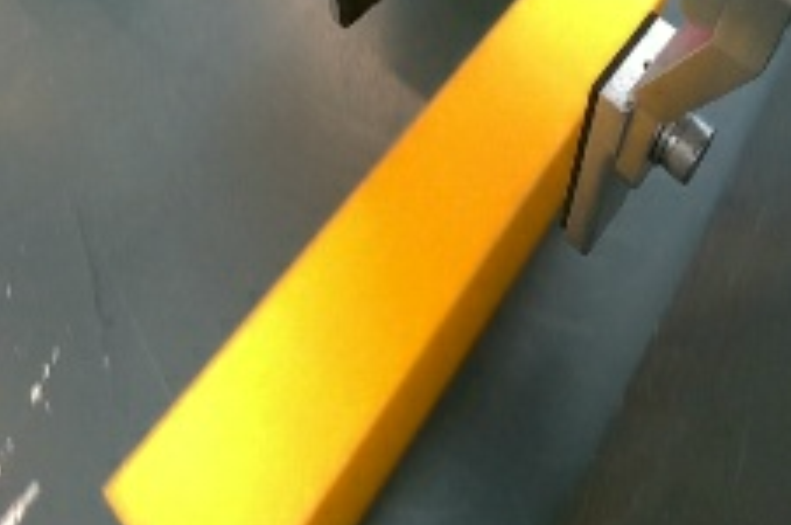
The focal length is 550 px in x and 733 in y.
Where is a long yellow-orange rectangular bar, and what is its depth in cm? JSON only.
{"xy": [239, 502], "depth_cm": 11.6}
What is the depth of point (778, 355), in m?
0.129
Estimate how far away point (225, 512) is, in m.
0.115
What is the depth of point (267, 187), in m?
0.197
